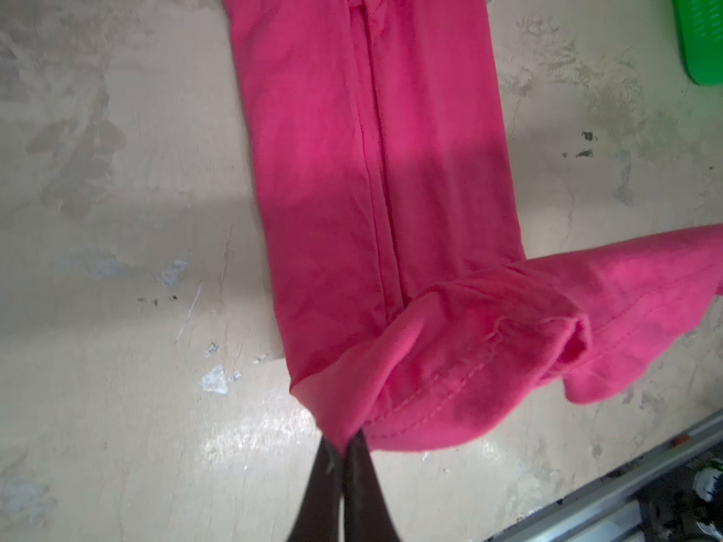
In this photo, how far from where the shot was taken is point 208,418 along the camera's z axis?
192mm

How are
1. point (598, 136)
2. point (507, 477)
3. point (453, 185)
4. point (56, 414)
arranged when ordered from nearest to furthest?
point (56, 414) → point (453, 185) → point (507, 477) → point (598, 136)

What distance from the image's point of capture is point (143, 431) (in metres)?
0.179

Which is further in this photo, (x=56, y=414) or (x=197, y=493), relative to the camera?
(x=197, y=493)

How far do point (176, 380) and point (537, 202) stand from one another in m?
0.319

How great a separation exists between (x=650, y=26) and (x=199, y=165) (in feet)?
1.597

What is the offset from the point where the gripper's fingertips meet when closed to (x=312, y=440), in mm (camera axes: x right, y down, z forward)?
(-28, 63, 119)

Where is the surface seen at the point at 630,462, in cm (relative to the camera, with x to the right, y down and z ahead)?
(26.6, 17.7, 32.5)

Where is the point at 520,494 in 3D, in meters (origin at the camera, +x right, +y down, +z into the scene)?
(0.135, 0.179, 0.275)

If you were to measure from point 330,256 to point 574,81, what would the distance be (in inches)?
11.77

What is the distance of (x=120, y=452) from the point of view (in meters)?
0.175

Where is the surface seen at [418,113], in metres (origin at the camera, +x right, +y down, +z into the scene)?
(0.043, -0.116, 0.238)

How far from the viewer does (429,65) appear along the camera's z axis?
238 mm

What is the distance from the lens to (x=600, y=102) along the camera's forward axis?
1.042 ft

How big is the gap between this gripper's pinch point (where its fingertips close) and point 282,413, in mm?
129

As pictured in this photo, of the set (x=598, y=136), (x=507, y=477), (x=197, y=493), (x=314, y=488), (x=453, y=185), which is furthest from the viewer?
(x=598, y=136)

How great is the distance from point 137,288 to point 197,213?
56 mm

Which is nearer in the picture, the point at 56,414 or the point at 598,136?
the point at 56,414

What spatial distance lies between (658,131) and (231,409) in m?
0.492

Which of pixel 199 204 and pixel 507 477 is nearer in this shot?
pixel 199 204

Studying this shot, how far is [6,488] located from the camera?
15.7 cm

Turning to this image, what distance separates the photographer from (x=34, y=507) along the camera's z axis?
0.528ft

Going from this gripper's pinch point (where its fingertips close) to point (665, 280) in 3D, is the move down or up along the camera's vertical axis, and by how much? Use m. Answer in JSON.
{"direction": "up", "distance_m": 0.045}

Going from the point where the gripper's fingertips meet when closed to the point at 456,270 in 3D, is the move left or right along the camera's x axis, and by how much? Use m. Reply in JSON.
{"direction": "right", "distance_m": 0.079}

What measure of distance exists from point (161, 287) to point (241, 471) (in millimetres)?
123

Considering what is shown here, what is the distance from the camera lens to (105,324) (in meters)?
0.172

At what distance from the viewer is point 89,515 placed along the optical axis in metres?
0.170
